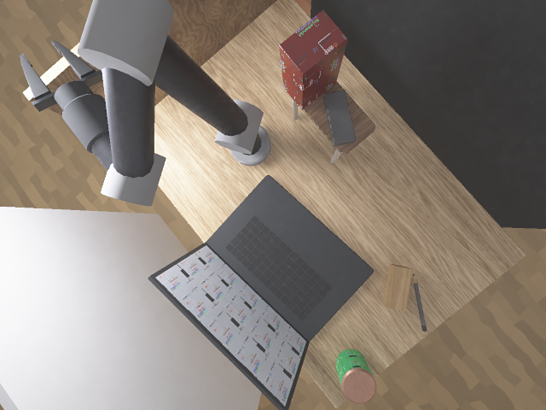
The camera sees the can at column 355, row 377 at a depth of 26.6 in.
From where the picture was taken, the laptop at column 264, row 286 is about 31.4 in away.
The distance from the camera to the spot at pixel column 255, row 223 is 31.8 in.
Between the spot at pixel column 246, row 268 and the spot at pixel column 288, row 360, the object deeper in the scene is the spot at pixel column 246, row 268.
The depth of the block at column 339, row 118 is 24.9 in.
Relative to the camera, the spot at pixel column 122, row 155 sits at a depth of 18.3 in.
Straight-line distance, the spot at pixel column 122, row 155 to the can at column 355, row 377: 24.6 in.
The spot at pixel column 116, row 105 appears at a camera distance of 15.9 in.
